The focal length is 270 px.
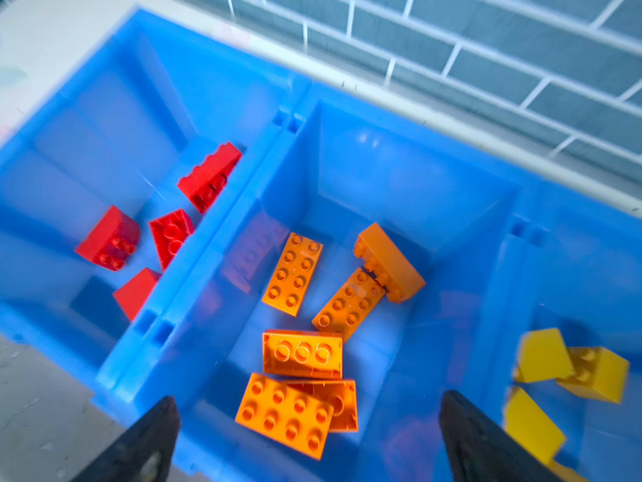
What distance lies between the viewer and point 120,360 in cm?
12.4

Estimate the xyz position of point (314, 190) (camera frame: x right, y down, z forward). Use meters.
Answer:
(-0.007, -0.045, 0.262)

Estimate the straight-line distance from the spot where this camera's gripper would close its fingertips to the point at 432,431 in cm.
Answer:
8.3

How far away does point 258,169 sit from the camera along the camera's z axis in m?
0.162

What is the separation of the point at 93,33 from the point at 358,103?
1.417 feet

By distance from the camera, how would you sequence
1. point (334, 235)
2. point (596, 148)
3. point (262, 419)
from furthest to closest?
point (596, 148)
point (334, 235)
point (262, 419)

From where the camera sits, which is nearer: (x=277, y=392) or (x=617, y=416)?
(x=277, y=392)

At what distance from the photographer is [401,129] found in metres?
0.178

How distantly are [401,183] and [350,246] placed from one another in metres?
0.076

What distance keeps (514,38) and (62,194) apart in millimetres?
419

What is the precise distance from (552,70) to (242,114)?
302 millimetres

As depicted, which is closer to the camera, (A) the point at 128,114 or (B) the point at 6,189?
(B) the point at 6,189

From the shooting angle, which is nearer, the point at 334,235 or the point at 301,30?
the point at 334,235

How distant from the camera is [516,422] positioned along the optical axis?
197 millimetres

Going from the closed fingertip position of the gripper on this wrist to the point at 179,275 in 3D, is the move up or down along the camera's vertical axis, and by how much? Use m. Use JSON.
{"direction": "up", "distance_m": 0.036}

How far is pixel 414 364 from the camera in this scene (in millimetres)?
193

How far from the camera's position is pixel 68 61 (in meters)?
0.345

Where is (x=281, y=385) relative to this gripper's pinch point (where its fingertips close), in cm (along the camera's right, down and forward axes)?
(-2.3, 4.5, 9.9)

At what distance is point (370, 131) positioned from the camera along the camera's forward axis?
0.185 metres

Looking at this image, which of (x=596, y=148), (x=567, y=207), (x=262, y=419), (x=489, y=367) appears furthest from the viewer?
(x=596, y=148)

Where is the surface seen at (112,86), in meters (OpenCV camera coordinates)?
(-0.162, -0.112, 0.202)

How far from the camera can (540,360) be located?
212 mm

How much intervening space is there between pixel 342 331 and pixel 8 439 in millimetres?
290

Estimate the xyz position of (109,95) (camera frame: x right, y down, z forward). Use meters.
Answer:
(-0.165, -0.105, 0.202)

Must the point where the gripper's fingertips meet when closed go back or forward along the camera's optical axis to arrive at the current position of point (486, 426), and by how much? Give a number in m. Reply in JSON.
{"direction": "back", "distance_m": 0.017}

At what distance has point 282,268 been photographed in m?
0.232

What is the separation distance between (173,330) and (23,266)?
0.163 m
